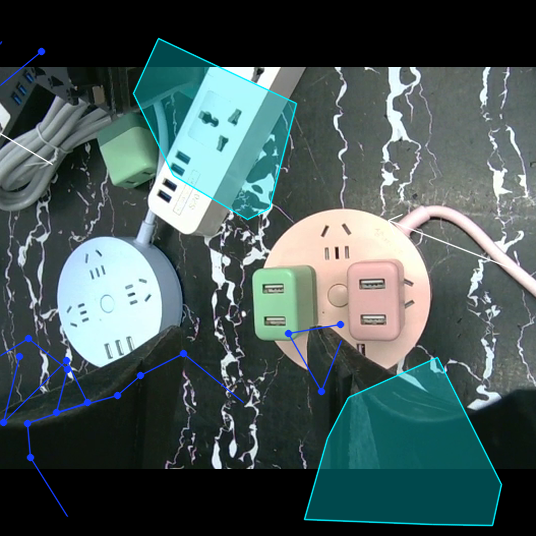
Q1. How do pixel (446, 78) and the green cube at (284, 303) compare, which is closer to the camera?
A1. green cube at (284, 303)

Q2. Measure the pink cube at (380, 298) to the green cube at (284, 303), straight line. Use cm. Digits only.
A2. 5.1

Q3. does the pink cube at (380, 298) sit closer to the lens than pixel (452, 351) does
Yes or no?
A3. Yes.

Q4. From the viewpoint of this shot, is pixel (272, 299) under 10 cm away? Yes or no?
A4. No.

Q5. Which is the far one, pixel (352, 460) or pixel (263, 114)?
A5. pixel (263, 114)

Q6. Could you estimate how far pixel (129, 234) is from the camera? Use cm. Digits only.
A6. 34.4

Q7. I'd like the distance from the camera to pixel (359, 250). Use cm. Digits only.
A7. 24.5

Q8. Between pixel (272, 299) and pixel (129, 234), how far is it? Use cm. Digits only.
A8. 18.1

